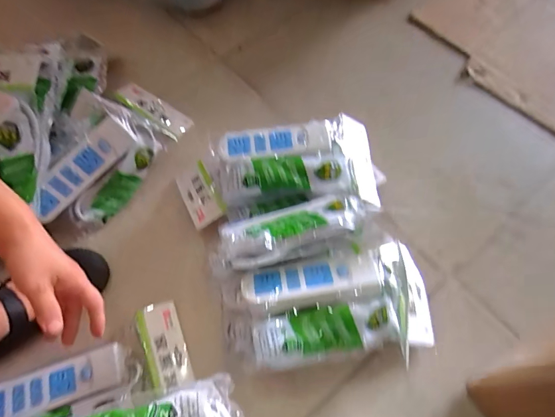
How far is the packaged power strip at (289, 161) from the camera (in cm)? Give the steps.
Edges: (219, 163), (372, 164)
Physical size ≈ 23.4 cm
Size in pixels = √((372 - 219)² + (164 - 163)²) = 153 px
Focal length ≈ 370 px
Distance = focal length × physical size / size in pixels = 370 × 23.4 / 153 = 56.6 cm
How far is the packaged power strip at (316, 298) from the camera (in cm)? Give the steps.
Edges: (225, 340), (426, 295)
Physical size ≈ 27.3 cm
Size in pixels = √((426 - 225)² + (340 - 295)²) = 206 px
Distance = focal length × physical size / size in pixels = 370 × 27.3 / 206 = 49.0 cm
